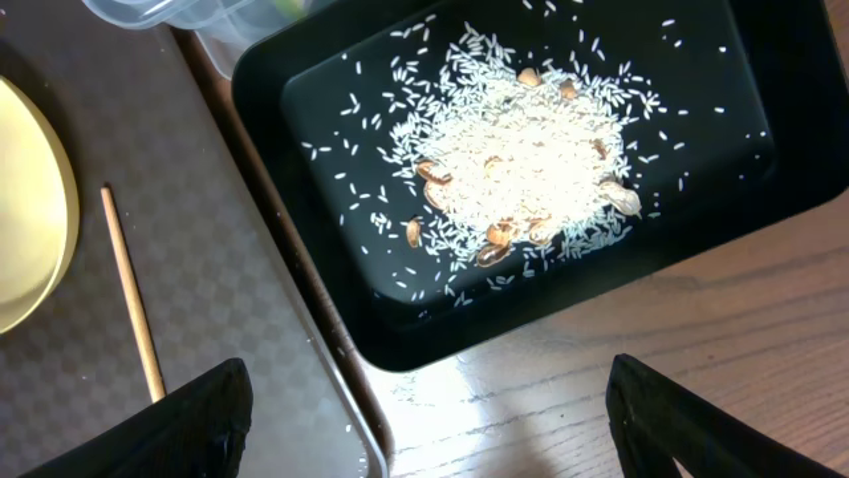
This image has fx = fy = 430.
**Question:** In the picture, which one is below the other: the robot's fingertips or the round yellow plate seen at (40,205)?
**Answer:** The robot's fingertips appear below the round yellow plate seen at (40,205) in the picture.

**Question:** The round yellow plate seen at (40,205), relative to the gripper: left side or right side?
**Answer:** Left, I think.

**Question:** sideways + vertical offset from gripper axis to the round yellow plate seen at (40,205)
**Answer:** It's 242 millimetres to the left and 22 millimetres down in the gripper's frame.

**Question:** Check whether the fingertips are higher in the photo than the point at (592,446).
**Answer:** Yes.

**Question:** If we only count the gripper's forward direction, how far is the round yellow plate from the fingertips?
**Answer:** Approximately 180 millimetres.

